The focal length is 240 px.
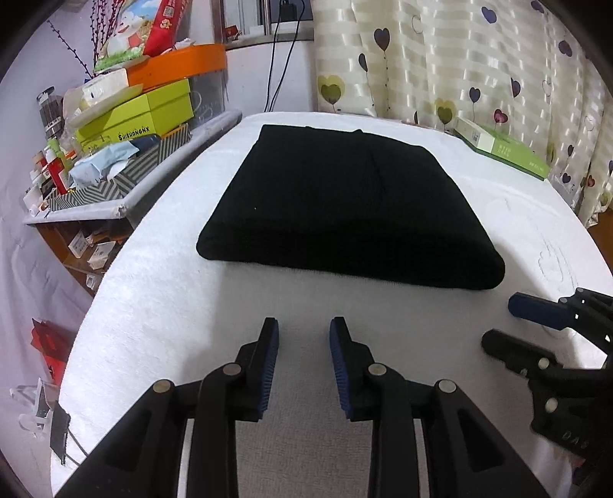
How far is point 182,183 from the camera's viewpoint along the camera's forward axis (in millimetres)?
233

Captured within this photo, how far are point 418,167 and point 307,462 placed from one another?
0.794 feet

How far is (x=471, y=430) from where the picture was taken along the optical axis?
0.04m

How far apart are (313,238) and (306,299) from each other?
0.04 metres

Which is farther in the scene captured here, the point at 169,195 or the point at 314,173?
the point at 169,195

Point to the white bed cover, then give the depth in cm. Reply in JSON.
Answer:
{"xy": [161, 307], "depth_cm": 13.3}

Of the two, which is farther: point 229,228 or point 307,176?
point 307,176

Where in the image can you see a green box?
(502, 149)

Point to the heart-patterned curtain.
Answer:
(479, 61)

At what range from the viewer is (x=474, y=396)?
0.294 ft

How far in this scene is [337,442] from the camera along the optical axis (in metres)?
0.09

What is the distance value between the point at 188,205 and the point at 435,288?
22.1cm

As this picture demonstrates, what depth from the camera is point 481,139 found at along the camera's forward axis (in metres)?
0.30

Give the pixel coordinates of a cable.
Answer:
[272, 57]

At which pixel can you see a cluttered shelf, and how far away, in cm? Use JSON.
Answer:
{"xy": [115, 165], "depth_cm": 25.2}

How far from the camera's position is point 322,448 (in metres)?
0.08

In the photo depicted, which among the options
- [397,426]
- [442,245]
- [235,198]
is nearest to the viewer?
[397,426]

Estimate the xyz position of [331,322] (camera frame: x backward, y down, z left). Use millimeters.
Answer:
(-116, 30, -15)

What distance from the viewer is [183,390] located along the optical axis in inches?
2.70

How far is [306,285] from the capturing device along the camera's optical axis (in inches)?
5.61

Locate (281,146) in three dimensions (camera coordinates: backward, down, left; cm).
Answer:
(-20.3, -11.1, 2.0)

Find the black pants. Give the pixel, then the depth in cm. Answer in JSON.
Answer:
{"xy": [345, 207], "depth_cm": 14.0}

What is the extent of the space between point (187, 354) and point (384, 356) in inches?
4.25
